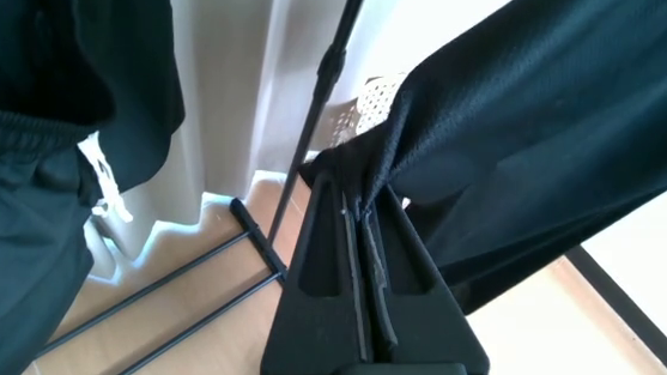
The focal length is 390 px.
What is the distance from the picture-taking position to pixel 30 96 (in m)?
0.32

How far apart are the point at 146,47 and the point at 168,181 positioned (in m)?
0.51

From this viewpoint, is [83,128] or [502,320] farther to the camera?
[502,320]

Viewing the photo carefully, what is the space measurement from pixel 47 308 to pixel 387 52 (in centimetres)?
102.8

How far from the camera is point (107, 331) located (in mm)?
1014

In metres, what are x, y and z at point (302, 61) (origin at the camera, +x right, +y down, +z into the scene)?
(-0.073, -0.294, 0.920)

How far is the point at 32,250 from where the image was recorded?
10.89 inches

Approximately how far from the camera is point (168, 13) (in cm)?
47.8

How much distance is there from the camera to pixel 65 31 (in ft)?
0.95

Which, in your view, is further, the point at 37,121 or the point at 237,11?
the point at 237,11

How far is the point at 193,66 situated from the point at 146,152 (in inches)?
11.42

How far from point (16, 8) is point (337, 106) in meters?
0.97

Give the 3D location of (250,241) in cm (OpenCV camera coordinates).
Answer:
(-26.3, 17.1, 123.8)

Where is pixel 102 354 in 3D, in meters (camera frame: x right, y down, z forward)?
(-0.601, 0.433, 0.985)

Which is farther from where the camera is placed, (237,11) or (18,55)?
(237,11)

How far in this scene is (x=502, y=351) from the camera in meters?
1.27

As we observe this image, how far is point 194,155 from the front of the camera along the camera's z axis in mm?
930

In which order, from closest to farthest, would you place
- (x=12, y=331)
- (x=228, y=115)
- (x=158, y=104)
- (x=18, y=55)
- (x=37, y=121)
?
(x=37, y=121) < (x=18, y=55) < (x=12, y=331) < (x=158, y=104) < (x=228, y=115)

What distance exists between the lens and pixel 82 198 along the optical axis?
36.2 centimetres

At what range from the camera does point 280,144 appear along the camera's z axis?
1.20 m

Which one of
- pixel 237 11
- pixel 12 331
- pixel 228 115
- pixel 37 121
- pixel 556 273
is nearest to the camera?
pixel 37 121

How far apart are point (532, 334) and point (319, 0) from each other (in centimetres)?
124.6

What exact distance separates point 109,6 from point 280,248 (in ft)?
3.06
